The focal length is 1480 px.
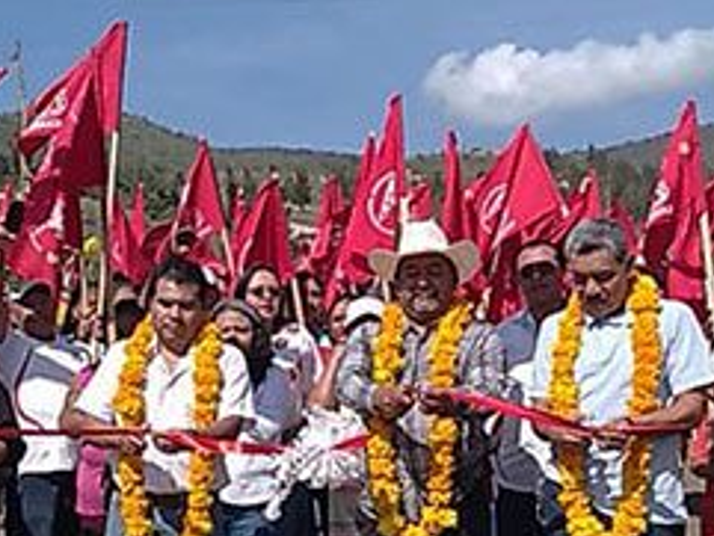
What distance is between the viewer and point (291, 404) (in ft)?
21.8

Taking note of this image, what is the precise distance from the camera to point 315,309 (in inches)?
391

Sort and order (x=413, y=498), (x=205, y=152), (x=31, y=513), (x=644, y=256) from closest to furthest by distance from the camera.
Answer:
(x=413, y=498) → (x=31, y=513) → (x=644, y=256) → (x=205, y=152)

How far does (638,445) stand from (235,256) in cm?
456

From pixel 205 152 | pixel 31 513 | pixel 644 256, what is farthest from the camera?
pixel 205 152

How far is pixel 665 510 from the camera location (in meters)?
5.33

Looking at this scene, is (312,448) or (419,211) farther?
(419,211)

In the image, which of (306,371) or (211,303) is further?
(306,371)

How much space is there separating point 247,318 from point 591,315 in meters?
1.73

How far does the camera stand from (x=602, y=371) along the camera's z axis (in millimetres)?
5374

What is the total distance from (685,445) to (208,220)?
4844 millimetres

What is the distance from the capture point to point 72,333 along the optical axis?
9.01 m

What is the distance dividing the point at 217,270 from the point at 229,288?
1.23 m

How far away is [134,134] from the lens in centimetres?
7142

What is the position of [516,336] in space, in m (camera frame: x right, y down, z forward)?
(0.65, 0.28, 6.01)

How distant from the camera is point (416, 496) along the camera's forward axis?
544cm

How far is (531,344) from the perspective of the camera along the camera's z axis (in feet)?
19.6

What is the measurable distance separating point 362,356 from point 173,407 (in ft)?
2.57

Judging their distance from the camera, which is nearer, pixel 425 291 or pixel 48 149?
pixel 425 291

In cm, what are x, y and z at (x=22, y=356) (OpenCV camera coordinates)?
(-159, 42, 704)

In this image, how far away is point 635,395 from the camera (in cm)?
526

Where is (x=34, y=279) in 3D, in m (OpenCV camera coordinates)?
(-1.62, 0.06, 7.44)

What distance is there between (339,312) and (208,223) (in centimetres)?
177
